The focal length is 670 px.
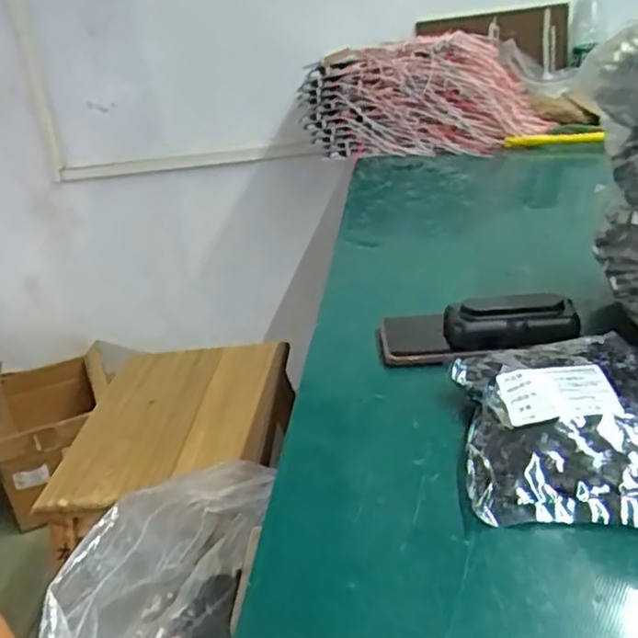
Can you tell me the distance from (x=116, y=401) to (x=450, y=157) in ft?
2.138

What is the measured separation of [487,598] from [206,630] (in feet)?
0.962

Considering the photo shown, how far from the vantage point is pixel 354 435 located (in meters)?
0.473

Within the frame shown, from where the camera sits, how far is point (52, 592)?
1.609 ft

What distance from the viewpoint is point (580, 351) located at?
480 mm

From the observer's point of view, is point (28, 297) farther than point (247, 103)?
Yes

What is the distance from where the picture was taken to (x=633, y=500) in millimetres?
383

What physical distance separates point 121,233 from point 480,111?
0.904 meters

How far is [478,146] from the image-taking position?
1.126 meters

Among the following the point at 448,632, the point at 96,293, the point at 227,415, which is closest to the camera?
the point at 448,632

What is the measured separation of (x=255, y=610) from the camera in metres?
0.341

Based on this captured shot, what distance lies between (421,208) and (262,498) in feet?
1.459

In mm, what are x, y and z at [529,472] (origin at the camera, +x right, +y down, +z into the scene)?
(126, 92, 403)

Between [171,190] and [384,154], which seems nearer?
[384,154]

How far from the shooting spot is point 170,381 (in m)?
0.992

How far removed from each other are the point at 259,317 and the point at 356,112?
607 millimetres

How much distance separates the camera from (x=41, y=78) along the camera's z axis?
1470mm

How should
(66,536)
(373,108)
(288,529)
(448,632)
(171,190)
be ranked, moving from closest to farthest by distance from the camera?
(448,632) → (288,529) → (66,536) → (373,108) → (171,190)

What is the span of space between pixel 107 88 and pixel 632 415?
4.360 ft

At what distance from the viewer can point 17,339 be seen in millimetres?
1735

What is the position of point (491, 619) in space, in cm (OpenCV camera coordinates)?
(8.5, 14.9, 33.3)

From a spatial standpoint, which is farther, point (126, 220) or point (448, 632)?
point (126, 220)

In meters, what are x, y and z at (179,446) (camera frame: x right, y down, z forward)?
(-0.182, 0.167, 0.880)
